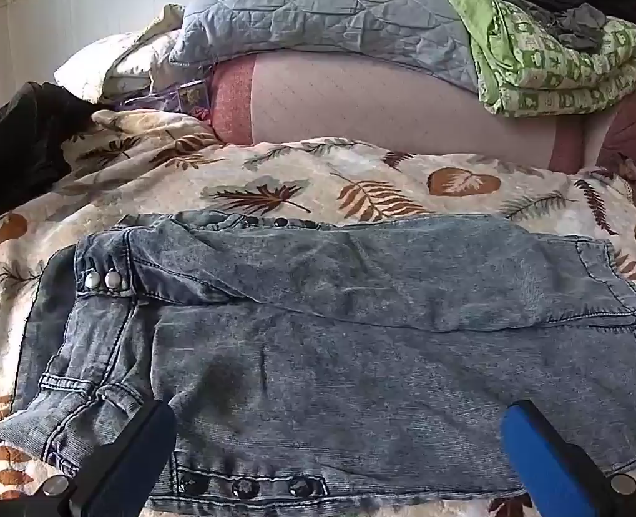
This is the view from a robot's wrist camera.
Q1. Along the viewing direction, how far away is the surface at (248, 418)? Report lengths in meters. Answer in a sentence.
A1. That's 0.230 m.

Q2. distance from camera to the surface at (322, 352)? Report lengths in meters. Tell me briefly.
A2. Maybe 0.283 m.

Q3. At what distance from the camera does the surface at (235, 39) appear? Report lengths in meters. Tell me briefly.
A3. Depth: 0.637 m.

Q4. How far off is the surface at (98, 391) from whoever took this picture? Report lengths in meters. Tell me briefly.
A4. 0.219 m or so.

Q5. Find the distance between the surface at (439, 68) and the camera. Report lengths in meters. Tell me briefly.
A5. 0.627 m.

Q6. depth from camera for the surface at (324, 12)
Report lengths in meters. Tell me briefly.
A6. Roughly 0.593 m from the viewpoint.

